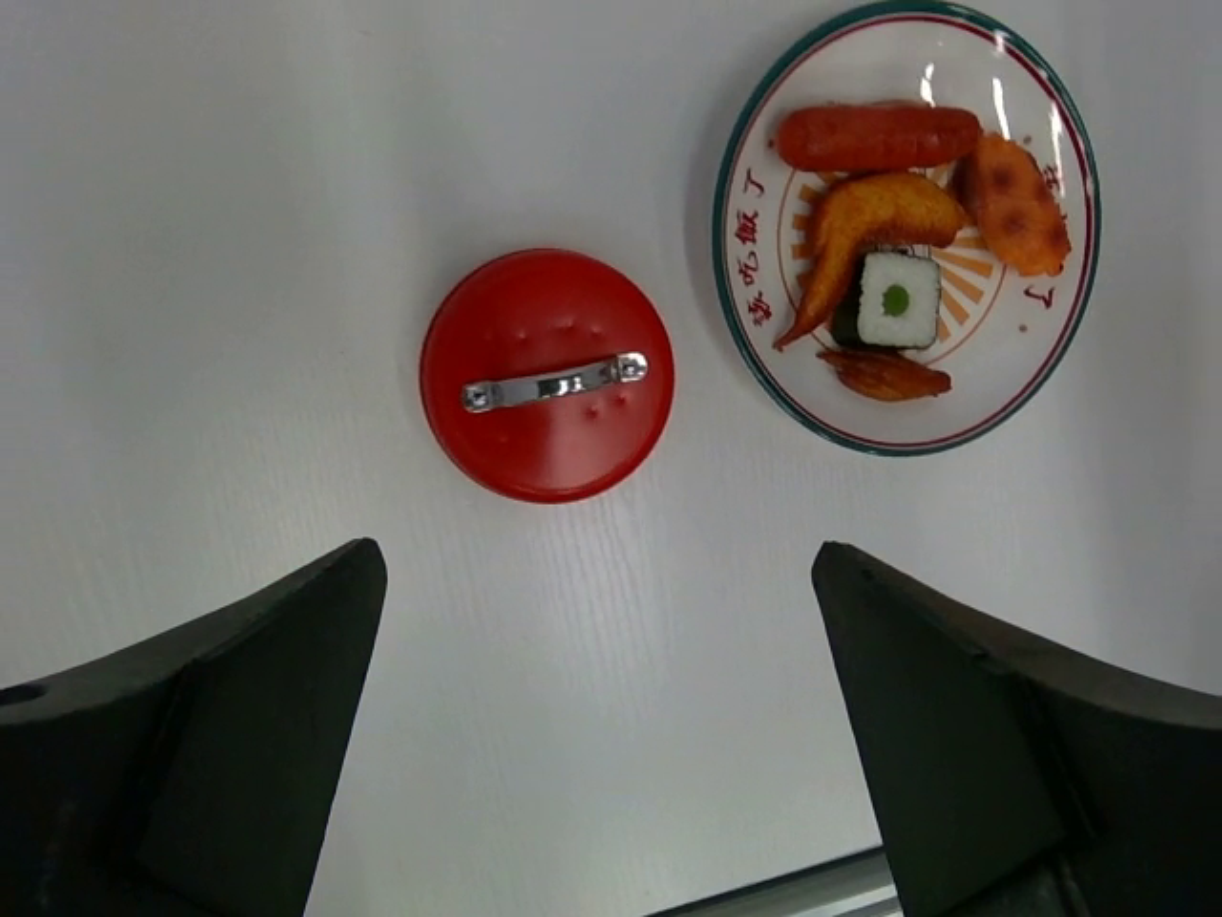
How wide do my fingers need to spread to hold the food at (898, 134)? [cm]
Answer: The breadth of the food at (898, 134) is about 2.6 centimeters.
What's the z-distance of the plate at (1007, 325) from the camera? [cm]
Answer: The plate at (1007, 325) lies at roughly 36.8 centimeters from the camera.
Need depth of the food at (898, 134) from the camera. [cm]
Answer: The distance between the lens and the food at (898, 134) is 31.5 centimeters.
